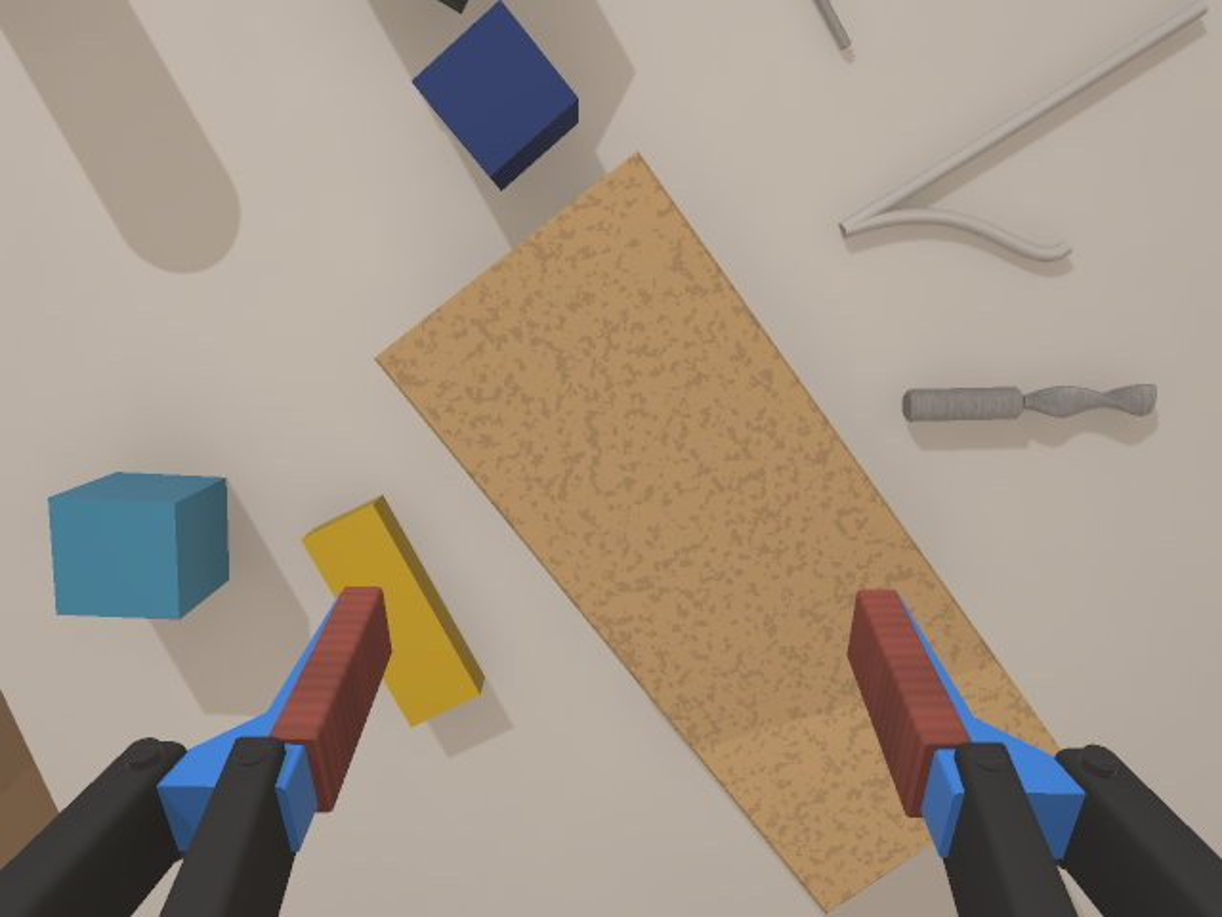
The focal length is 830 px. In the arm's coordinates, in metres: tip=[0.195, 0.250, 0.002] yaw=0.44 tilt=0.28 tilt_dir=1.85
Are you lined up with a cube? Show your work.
Cube: pixel (138, 545)
Going straight down, the gripper lands at: (613, 571)
Gap right in the image ≈ -0.130 m
Gap up in the image ≈ -0.009 m, ignoring height (the point only appears above the landing spot because of the viewpoint)
Image right, in the arm's axes = (cos(yaw), sin(yaw)) = (cos(0.44), sin(0.44)) = (0.905, 0.426)
Image up, in the arm's axes = (-sin(yaw), cos(yaw)) = (-0.426, 0.905)
Move = gap right · image right + gap up · image up = -0.130 · (0.905, 0.426) + (-0.009) · (-0.426, 0.905) = (-0.114, -0.064) m
Target = tip + move = (0.195, 0.250) + (-0.114, -0.064) = (0.081, 0.186) m
Length of the move = √((-0.114)² + (-0.064)²) = 0.131 m
Lined up (within 0.02 m)? 0.131 ≥ 0.02, so no
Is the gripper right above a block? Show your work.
Block: pixel (413, 608)
Going straight down, the gripper lands at: (613, 571)
Gap right in the image ≈ -0.060 m
Gap up in the image ≈ -0.037 m
Image right, in the arm's axes = (cos(yaw), sin(yaw)) = (cos(0.44), sin(0.44)) = (0.905, 0.426)
Image up, in the arm's axes = (-sin(yaw), cos(yaw)) = (-0.426, 0.905)
Move = gap right · image right + gap up · image up = -0.060 · (0.905, 0.426) + (-0.037) · (-0.426, 0.905) = (-0.039, -0.059) m
Target = tip + move = (0.195, 0.250) + (-0.039, -0.059) = (0.156, 0.191) m
Length of the move = √((-0.039)² + (-0.059)²) = 0.071 m
Lined up (within 0.02 m)? 0.071 ≥ 0.02, so no
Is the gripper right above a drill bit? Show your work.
Drill bit: pixel (1016, 402)
Going straight down, the gripper lands at: (613, 571)
Gap right in the image ≈ 0.127 m
Gap up in the image ≈ 0.028 m
Image right, in the arm's axes = (cos(yaw), sin(yaw)) = (cos(0.44), sin(0.44)) = (0.905, 0.426)
Image up, in the arm's axes = (-sin(yaw), cos(yaw)) = (-0.426, 0.905)
Move = gap right · image right + gap up · image up = 0.127 · (0.905, 0.426) + 0.028 · (-0.426, 0.905) = (0.103, 0.079) m
Target = tip + move = (0.195, 0.250) + (0.103, 0.079) = (0.298, 0.329) m
Length of the move = √(0.103² + 0.079²) = 0.130 m
Lined up (within 0.02 m)? 0.130 ≥ 0.02, so no
